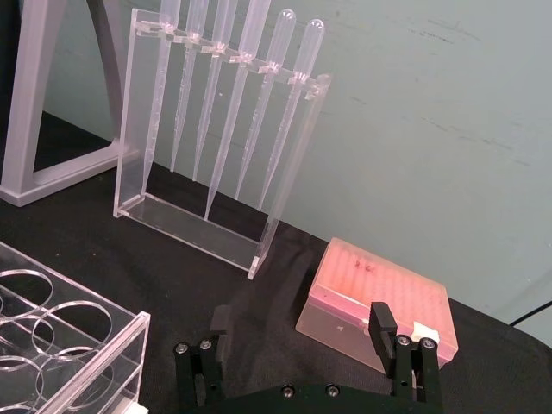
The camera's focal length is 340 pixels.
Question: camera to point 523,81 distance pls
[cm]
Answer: 53.5 cm

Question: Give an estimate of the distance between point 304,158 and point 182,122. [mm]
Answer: 438 mm

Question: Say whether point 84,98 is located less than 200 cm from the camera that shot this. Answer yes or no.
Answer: yes

